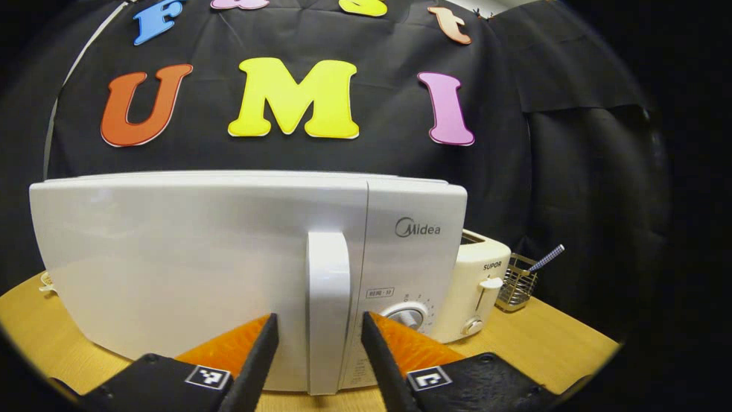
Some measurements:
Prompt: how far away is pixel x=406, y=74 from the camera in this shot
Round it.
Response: Around 64 centimetres

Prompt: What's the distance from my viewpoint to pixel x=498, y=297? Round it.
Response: Around 37 centimetres

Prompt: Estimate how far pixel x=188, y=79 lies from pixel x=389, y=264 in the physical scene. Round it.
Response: Around 72 centimetres

